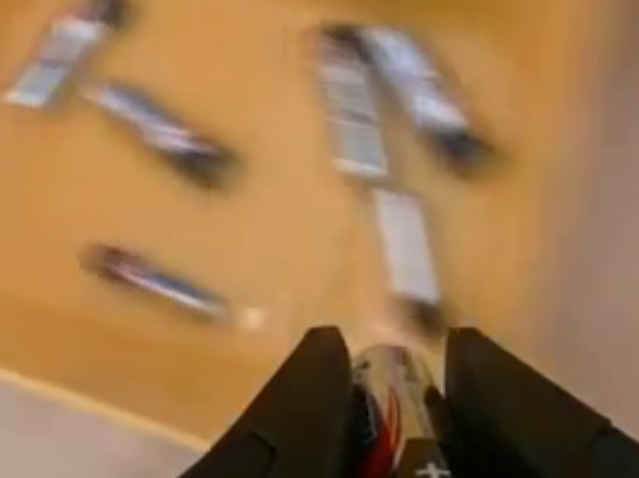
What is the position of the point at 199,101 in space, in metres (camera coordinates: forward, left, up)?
(0.254, 0.039, 0.045)

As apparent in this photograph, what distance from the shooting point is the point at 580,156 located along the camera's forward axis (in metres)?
0.224

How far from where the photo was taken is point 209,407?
18.9 cm

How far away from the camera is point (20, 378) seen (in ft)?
0.545

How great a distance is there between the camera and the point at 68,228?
0.838ft

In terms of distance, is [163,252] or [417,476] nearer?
[417,476]

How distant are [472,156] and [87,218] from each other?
12.5 cm

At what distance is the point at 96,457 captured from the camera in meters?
0.242

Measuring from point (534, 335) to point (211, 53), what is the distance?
136mm

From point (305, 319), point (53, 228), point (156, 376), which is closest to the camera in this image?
point (156, 376)

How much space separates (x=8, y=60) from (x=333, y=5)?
117mm

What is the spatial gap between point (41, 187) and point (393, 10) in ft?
0.424

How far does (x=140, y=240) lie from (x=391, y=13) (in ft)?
0.346

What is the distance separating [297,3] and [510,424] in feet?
0.641

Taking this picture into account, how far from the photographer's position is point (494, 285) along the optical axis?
0.724 feet

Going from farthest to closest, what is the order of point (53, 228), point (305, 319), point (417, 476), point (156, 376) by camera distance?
point (53, 228) > point (305, 319) > point (156, 376) > point (417, 476)

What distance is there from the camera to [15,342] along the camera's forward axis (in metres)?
0.201

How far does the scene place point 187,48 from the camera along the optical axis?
10.16 inches

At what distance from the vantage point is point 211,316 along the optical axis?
238 mm

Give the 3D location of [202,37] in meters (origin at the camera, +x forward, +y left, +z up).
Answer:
(0.257, 0.039, 0.067)

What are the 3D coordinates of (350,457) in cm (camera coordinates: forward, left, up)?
(7.6, -0.3, -2.2)

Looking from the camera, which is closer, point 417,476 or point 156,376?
point 417,476

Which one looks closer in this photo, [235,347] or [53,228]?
[235,347]
